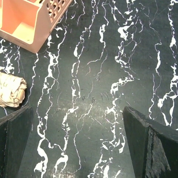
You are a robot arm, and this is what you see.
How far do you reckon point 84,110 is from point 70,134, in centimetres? 5.8
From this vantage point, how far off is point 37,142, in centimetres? 32.4
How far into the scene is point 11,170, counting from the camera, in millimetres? 105
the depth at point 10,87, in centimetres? 30.5
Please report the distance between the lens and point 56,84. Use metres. 0.360
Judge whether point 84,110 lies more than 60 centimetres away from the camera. no
